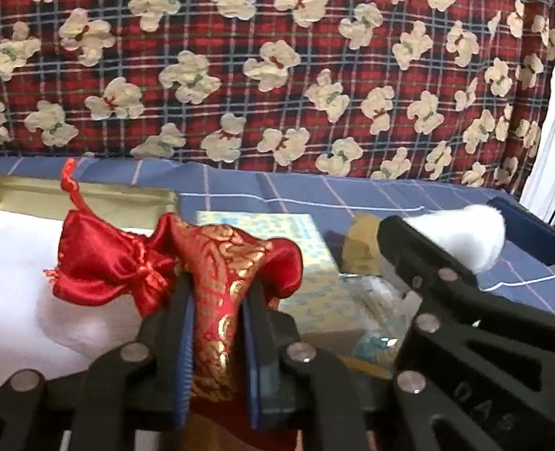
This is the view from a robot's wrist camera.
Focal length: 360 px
<question>Which is nearer in depth, the spot at <362, 97> or the spot at <145, 338>?</question>
<answer>the spot at <145, 338></answer>
<question>Of the two, the spot at <315, 342> and the spot at <116, 2>, which is closest to the camera?</question>
<answer>the spot at <315, 342></answer>
<question>Seen from the camera, which is farther off, the spot at <455, 262> or the spot at <487, 31>?</question>
<answer>the spot at <487, 31></answer>
<question>Taking 99 centimetres as the threshold, is the spot at <302, 210> beyond it from the camera? Reply YES or NO.</question>
<answer>NO</answer>
<question>Compute the norm of the vector from the spot at <362, 97> to the spot at <116, 2>.</question>
<answer>37.4 centimetres</answer>
